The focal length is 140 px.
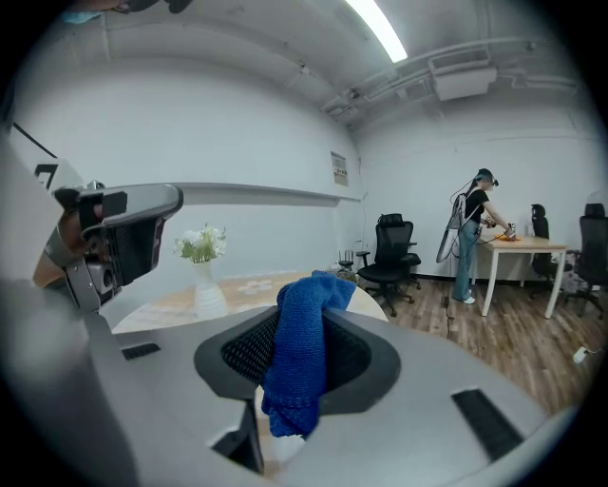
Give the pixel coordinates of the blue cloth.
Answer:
[300,356]

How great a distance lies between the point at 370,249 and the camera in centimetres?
247.4

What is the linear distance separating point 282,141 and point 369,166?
5.361 feet

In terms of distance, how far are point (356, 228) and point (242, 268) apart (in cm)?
190.3

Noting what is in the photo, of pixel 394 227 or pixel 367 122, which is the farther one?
pixel 367 122

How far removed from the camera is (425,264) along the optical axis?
1799 mm

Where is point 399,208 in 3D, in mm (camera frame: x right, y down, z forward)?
(1529, -469, 2012)

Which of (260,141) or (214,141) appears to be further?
(260,141)

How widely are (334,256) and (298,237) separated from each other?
0.73 meters

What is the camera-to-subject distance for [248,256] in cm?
137.3

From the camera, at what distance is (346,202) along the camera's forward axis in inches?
87.56

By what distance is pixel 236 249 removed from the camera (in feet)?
4.27

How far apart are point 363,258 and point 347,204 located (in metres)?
0.97

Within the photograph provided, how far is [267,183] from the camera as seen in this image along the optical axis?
52.36 inches

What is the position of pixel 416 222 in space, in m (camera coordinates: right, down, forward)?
(1.719, -0.245, 1.841)

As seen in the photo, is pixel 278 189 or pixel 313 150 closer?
pixel 278 189

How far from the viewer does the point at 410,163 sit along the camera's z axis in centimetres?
173.0

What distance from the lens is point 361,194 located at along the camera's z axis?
2.42 meters
